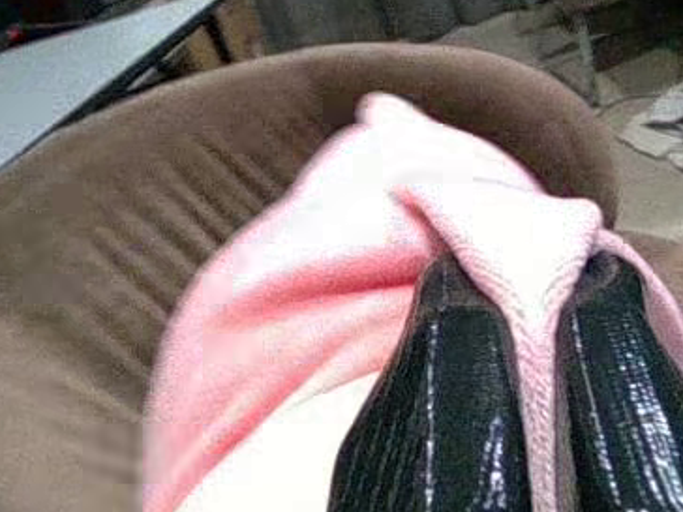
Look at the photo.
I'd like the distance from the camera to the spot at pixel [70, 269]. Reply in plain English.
Around 30.5 inches.

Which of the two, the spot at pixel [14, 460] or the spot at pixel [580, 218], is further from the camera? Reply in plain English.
I think the spot at pixel [14, 460].

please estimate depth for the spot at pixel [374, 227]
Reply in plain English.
5.3 inches from the camera.

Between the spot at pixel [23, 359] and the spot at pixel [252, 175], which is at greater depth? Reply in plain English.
The spot at pixel [252, 175] lies farther out.

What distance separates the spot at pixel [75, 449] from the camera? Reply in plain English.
It's 25.6 inches away.

